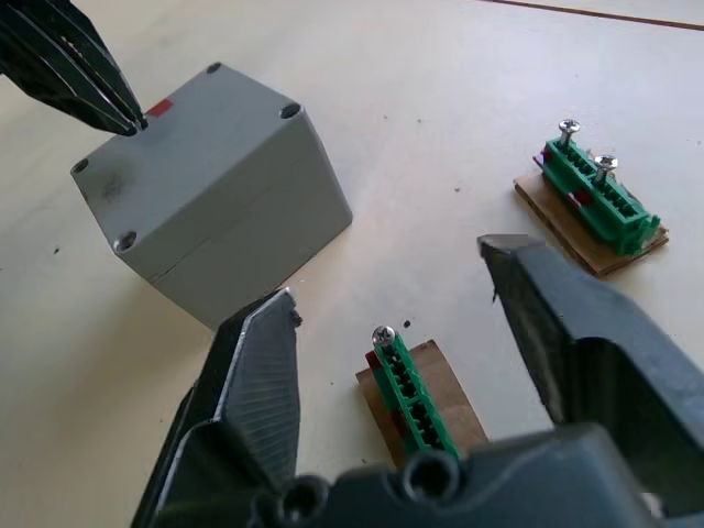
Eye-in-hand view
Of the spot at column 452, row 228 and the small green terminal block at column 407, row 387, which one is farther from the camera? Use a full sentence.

Checking the small green terminal block at column 407, row 387 against the spot at column 452, row 228, the farther from the camera turns out to be the spot at column 452, row 228.

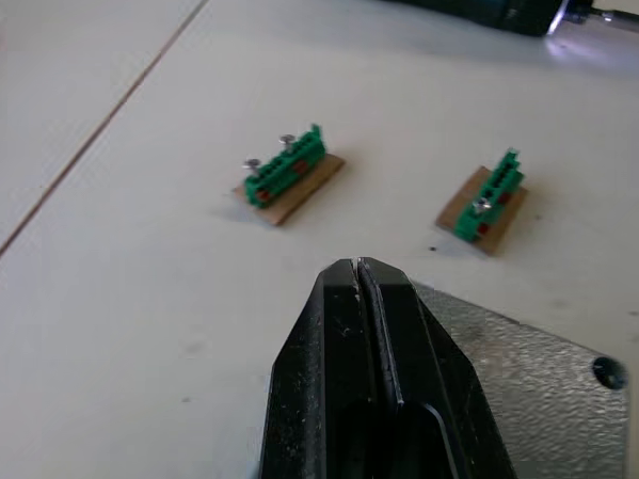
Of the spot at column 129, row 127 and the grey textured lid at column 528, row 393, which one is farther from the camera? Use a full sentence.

Checking the grey textured lid at column 528, row 393 against the spot at column 129, row 127, the farther from the camera turns out to be the spot at column 129, row 127.

